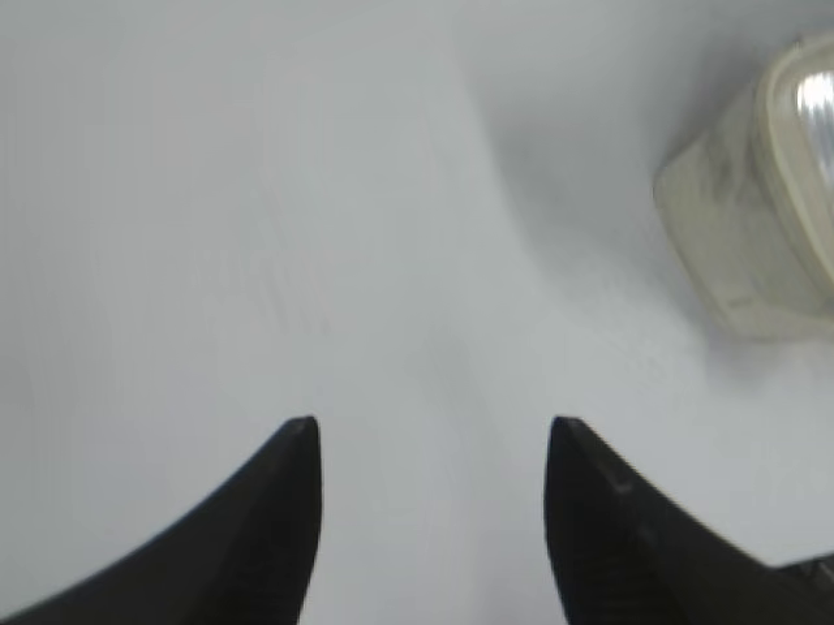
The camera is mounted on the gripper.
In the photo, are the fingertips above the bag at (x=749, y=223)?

no

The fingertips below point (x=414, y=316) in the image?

yes

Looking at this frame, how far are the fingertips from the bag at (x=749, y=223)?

25.3 centimeters

